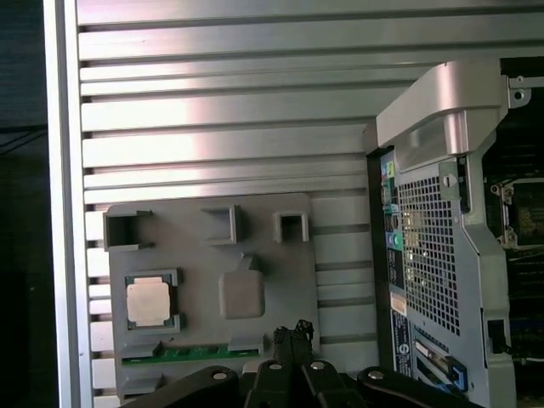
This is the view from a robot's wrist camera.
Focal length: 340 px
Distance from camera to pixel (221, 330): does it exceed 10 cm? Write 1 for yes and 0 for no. 1
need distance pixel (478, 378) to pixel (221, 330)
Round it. 24 cm
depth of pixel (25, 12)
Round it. 122 cm
